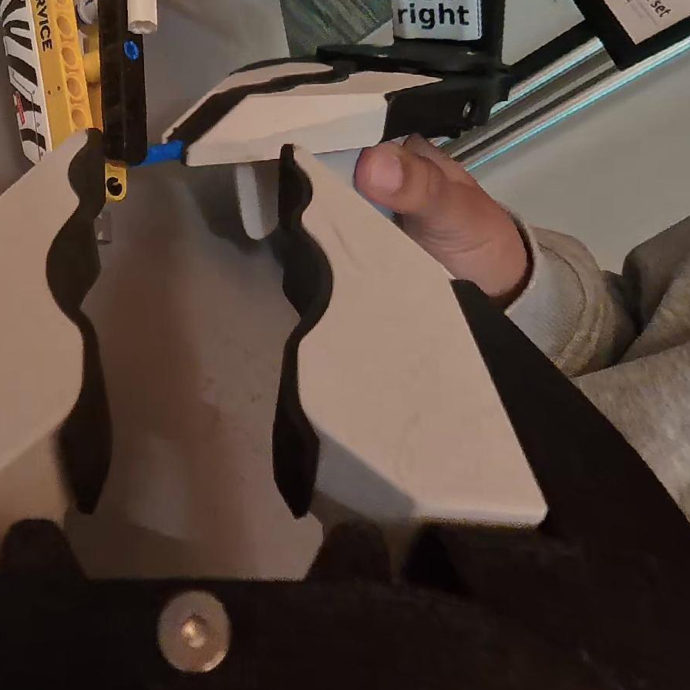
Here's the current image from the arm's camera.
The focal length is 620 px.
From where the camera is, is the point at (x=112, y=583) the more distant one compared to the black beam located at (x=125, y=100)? No
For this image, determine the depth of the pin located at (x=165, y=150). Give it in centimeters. 15.3
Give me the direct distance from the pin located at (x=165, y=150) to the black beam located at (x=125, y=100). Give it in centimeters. 1.7
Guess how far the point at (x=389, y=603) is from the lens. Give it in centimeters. 6.0
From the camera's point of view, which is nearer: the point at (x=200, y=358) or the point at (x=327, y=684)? point at (x=327, y=684)
